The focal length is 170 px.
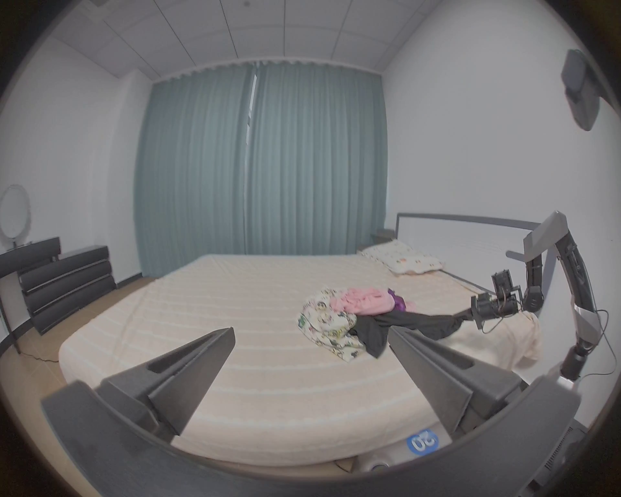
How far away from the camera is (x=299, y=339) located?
1.647ft

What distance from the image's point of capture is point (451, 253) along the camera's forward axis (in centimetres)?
100.4

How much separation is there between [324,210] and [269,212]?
628 millimetres

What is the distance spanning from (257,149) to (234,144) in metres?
0.292

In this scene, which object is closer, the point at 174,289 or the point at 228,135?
the point at 174,289

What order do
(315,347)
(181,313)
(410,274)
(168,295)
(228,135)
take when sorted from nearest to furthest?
(315,347) → (181,313) → (168,295) → (410,274) → (228,135)

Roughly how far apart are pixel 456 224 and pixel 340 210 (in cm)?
122.8

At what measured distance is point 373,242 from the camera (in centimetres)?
207.3

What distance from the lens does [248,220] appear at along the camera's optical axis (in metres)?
1.833

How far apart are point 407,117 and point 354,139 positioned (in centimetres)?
65.7

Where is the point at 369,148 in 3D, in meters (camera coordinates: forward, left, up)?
(1.816, -0.733, 1.232)

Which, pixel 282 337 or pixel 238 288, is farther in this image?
pixel 238 288

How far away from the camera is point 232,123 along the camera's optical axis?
1.577 meters

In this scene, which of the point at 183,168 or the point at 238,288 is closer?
the point at 238,288

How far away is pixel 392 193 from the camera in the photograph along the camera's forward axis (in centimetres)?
181.0

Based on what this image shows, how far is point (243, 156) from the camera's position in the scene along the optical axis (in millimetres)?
1678

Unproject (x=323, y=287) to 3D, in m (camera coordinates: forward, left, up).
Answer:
(0.900, -0.074, -0.215)

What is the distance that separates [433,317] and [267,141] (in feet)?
6.841

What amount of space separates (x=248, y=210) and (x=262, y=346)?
1623mm

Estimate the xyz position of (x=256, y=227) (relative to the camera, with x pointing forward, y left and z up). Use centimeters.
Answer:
(185.9, 60.5, 23.6)

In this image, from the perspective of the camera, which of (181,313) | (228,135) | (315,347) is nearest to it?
(315,347)

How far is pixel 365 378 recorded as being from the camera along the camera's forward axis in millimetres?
347

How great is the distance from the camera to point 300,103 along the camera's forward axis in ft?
5.300
